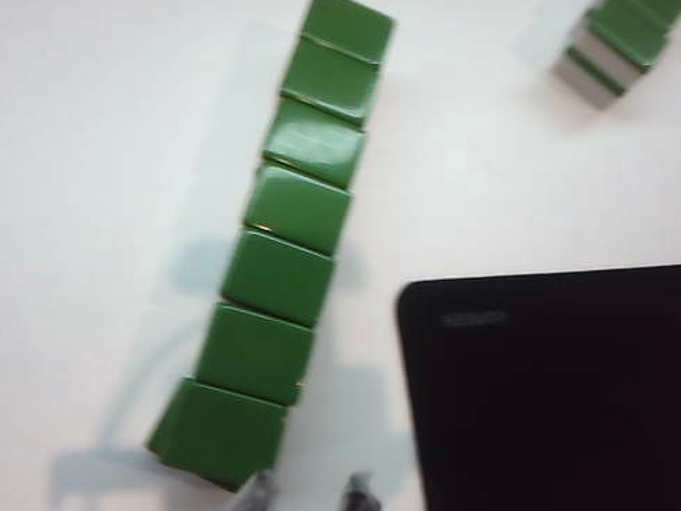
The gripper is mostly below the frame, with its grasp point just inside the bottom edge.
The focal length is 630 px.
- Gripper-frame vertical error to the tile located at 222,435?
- down by 10.3 cm
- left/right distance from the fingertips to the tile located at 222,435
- left by 4.9 cm
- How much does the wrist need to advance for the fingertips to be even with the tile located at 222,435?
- 11.5 cm
